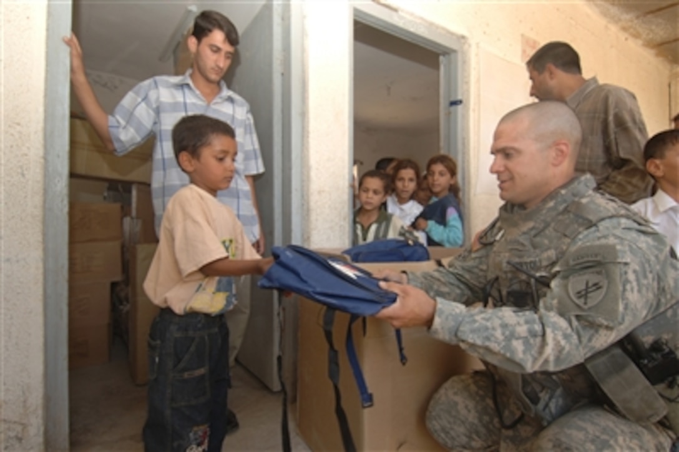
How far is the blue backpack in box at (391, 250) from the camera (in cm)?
173.3
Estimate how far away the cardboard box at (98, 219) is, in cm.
259.4
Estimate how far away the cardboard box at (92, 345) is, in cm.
254.9
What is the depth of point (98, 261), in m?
2.596
